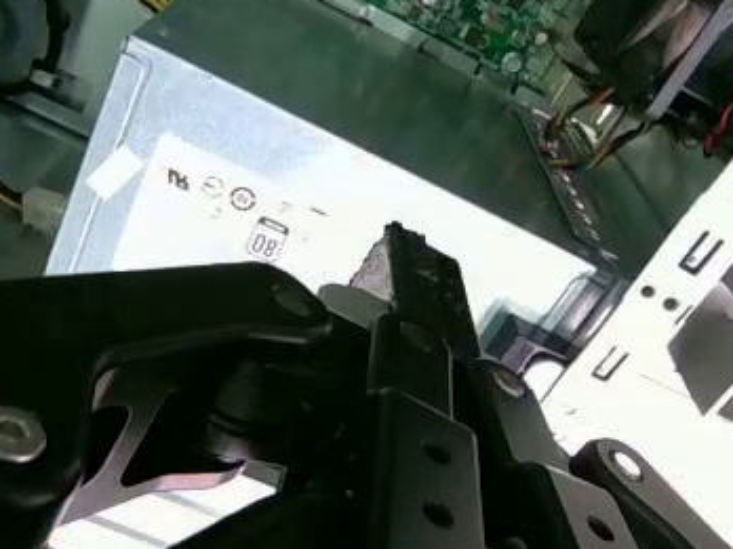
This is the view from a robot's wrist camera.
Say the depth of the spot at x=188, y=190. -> roughly 21.8 centimetres
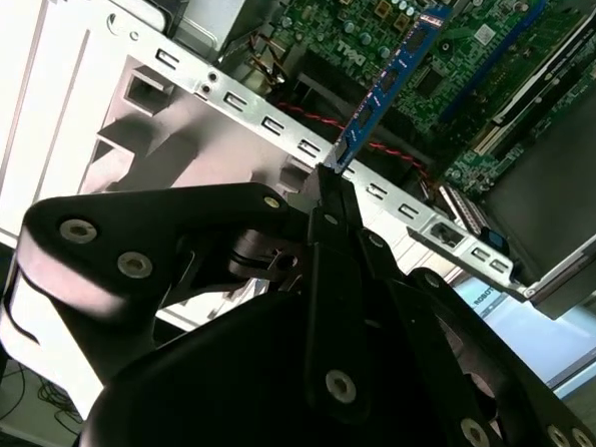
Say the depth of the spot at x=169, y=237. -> roughly 8.3 centimetres
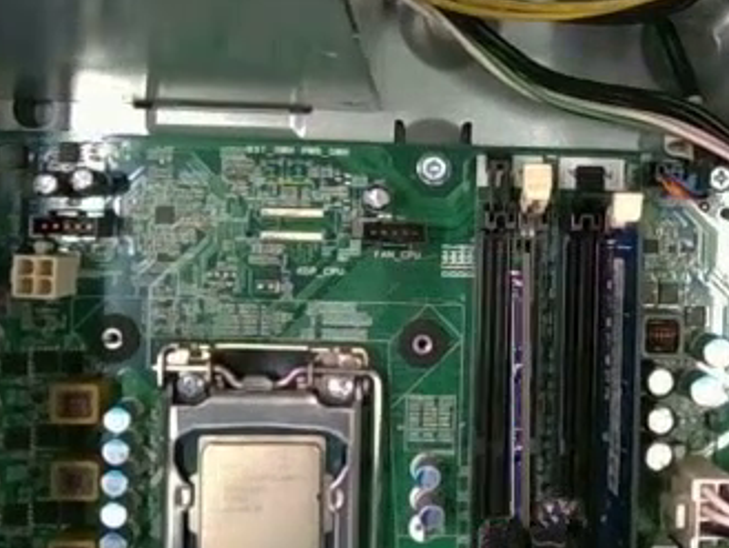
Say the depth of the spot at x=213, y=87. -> roughly 20.0 centimetres
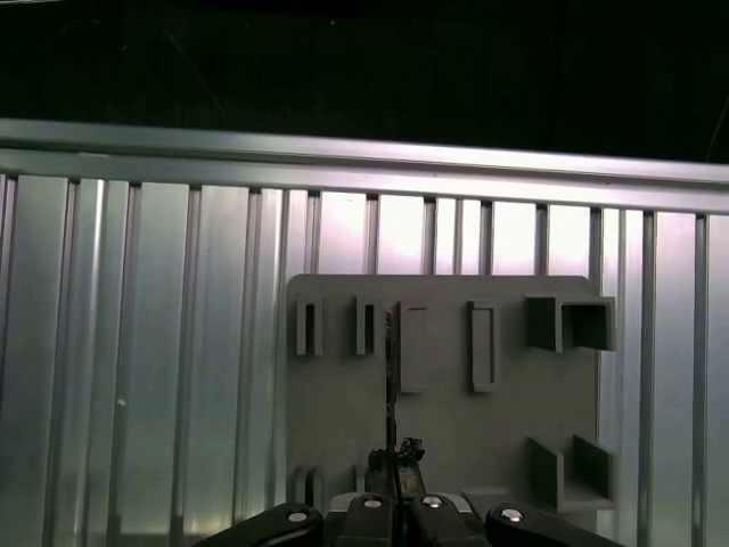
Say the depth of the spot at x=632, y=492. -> roughly 30.9 centimetres
